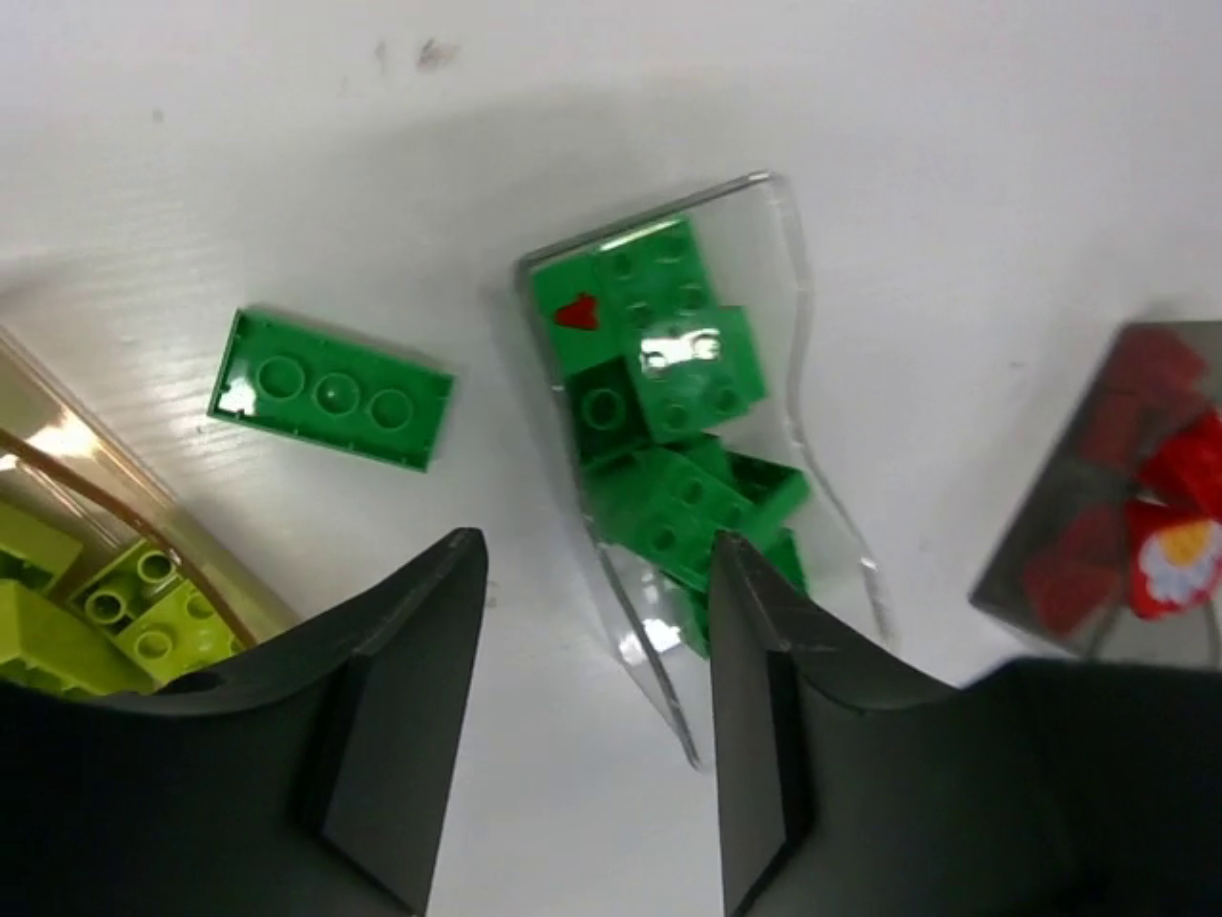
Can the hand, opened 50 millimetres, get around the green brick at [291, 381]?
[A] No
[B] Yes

[B] Yes

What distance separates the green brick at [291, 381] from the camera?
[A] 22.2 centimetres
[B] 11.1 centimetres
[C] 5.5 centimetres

[A] 22.2 centimetres

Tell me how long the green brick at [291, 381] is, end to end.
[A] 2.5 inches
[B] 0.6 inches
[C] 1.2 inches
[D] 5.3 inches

[A] 2.5 inches

